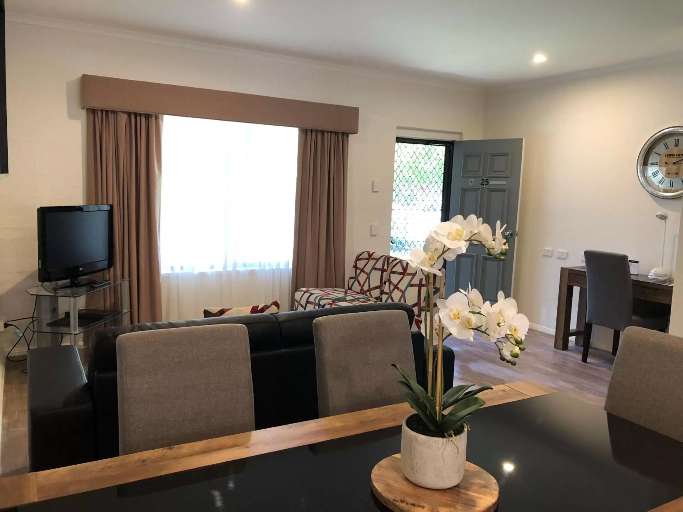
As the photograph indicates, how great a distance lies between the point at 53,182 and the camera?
4.06m

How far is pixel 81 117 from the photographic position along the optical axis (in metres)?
4.11

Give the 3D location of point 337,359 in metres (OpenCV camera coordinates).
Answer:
(-0.01, 0.34, 1.72)

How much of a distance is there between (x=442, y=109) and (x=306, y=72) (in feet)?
5.52

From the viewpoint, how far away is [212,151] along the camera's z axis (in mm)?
4660

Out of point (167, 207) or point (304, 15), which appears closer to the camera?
point (304, 15)

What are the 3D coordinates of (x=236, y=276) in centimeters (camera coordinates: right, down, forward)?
(-99, 19, 491)

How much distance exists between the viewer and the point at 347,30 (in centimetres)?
392

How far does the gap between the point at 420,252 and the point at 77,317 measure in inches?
129

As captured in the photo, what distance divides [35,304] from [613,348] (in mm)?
4850

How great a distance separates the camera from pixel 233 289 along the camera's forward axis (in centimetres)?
490

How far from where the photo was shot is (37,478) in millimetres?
1151

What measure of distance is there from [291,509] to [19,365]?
3.72 metres

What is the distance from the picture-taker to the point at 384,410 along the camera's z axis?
1583mm

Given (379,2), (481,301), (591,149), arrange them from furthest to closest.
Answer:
(591,149), (379,2), (481,301)

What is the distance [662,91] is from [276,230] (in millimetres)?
3607

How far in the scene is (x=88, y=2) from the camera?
11.5ft

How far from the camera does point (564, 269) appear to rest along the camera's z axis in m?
4.82

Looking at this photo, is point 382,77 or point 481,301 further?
point 382,77

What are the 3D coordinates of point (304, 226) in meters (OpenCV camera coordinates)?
(-0.36, -0.28, 5.05)

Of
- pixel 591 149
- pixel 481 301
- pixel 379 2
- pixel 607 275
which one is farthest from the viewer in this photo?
pixel 591 149

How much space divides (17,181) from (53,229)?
70cm

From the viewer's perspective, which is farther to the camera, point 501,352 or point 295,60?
point 295,60
